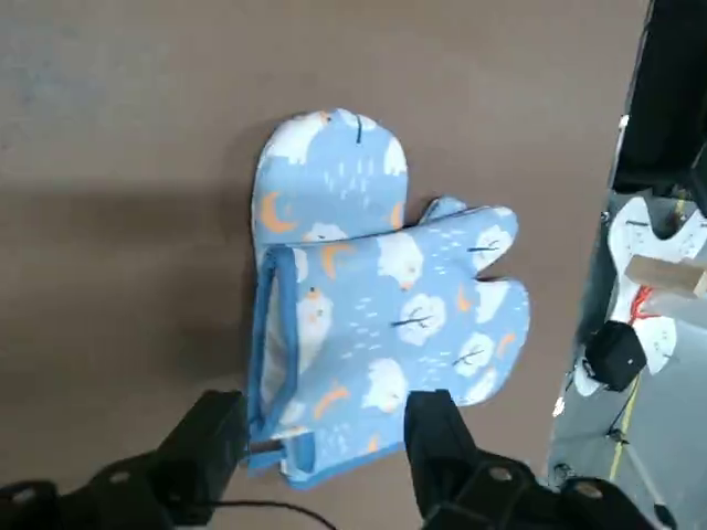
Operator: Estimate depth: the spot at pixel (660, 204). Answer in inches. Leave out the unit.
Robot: 76.1
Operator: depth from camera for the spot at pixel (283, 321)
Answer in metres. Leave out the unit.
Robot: 0.237
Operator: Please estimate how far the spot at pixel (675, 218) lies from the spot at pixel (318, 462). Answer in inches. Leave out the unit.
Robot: 90.3
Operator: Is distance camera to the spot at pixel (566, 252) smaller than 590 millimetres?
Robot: Yep.
